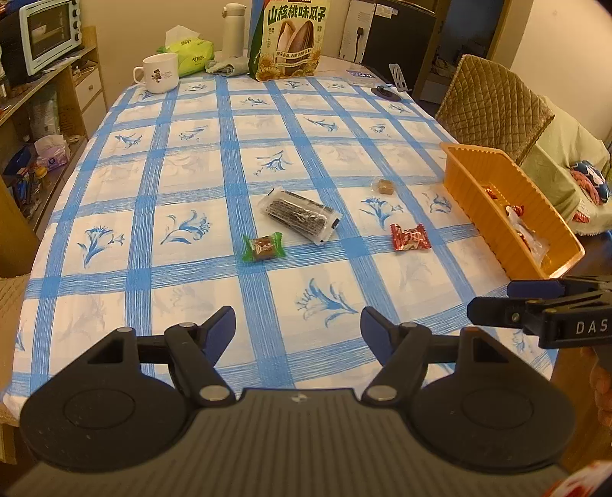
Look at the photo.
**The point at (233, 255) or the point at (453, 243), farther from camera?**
the point at (453, 243)

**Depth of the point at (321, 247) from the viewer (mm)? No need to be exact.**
about 315 millimetres

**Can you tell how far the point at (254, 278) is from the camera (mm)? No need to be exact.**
about 278 millimetres

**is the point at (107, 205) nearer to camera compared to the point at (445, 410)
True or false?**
false

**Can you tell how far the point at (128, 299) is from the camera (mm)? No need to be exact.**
about 241 millimetres

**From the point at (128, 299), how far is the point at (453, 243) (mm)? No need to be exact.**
about 398 millimetres

